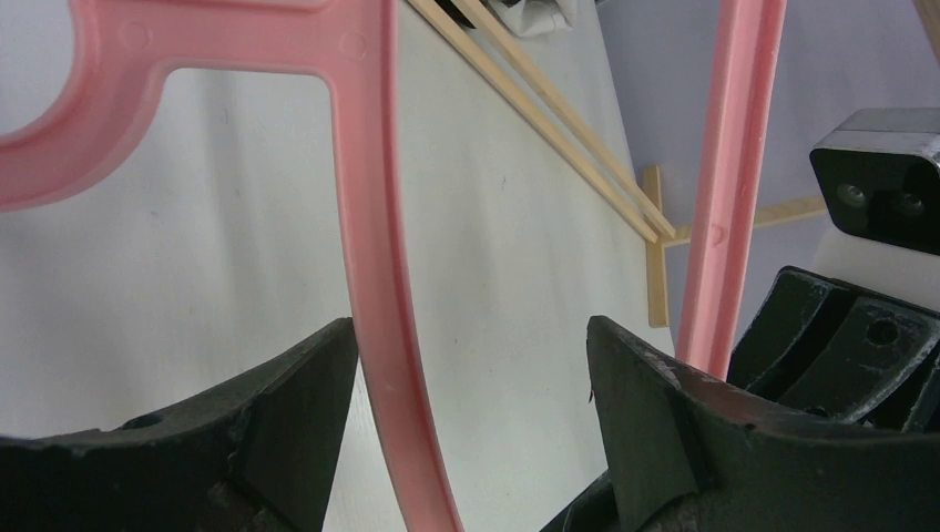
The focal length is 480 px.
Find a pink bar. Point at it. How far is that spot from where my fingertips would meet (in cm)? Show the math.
Where the fingertips would meet: at (471, 328), depth ≈ 14.9 cm
Pink bar: at (723, 200), depth ≈ 13.4 cm
Ahead = object depth - fingertip depth = 13.4 - 14.9 = -1.5 cm
Right of the fingertips ≈ 7.1 cm
Down from the fingertips ≈ -3.8 cm
Straight-line distance = sqrt(ahead^2 + right^2 + down^2) = sqrt((-1.5)^2 + 7.1^2 + (-3.8)^2) = 8.2 cm
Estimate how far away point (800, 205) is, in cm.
60.6
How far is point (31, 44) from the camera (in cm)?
20.6
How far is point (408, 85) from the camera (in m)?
0.386
